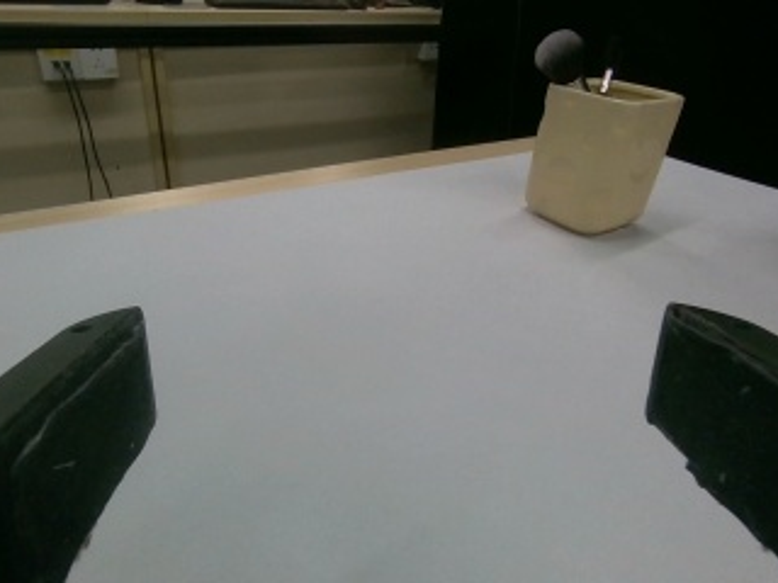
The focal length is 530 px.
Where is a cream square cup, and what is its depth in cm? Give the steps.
Position in the image: (601, 154)
Edges: (535, 141), (658, 170)
Size in the image = √((658 - 535)² + (170 - 141)²) = 126 px
Real size ≈ 9.9 cm
Distance = focal length × real size / size in the image = 530 × 9.9 / 126 = 41.6 cm
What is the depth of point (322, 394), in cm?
26.1
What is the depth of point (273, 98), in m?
1.586
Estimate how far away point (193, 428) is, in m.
0.239
